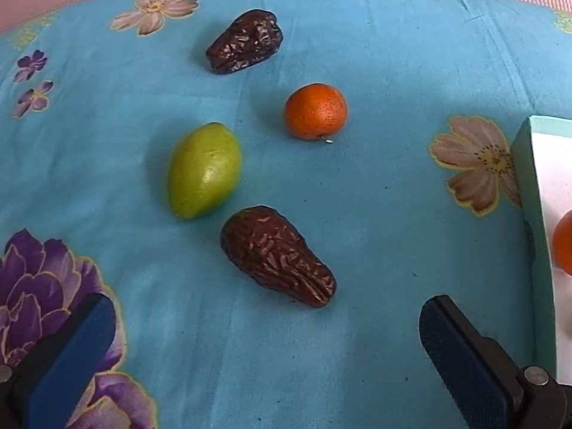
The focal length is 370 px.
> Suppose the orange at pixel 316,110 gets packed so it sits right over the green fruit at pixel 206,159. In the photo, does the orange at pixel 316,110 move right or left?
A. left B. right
A
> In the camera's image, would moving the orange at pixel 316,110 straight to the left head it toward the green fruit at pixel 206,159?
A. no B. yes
B
